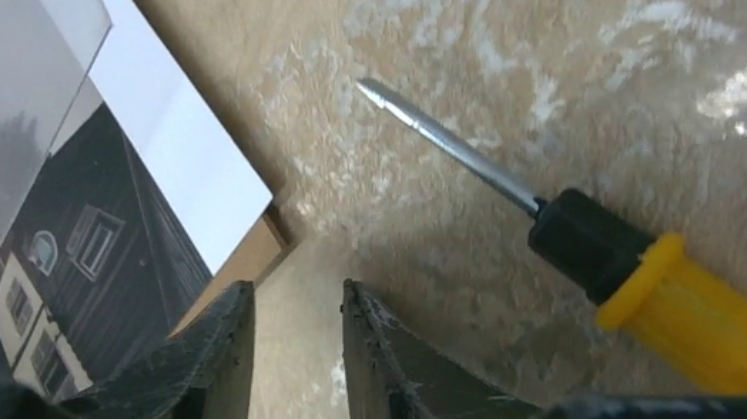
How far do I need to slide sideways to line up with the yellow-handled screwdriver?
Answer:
5.6 cm right
